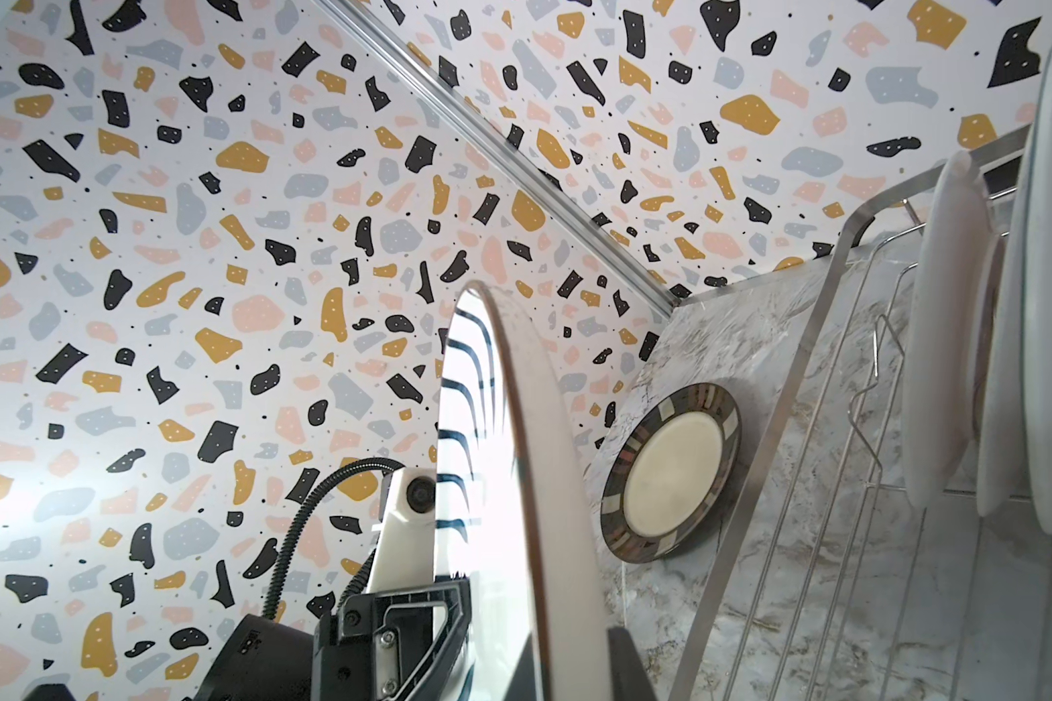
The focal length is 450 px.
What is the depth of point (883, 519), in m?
0.328
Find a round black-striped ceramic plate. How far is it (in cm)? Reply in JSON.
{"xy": [703, 396], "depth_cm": 55.4}
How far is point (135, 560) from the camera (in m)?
0.604
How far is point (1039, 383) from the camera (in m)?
0.145
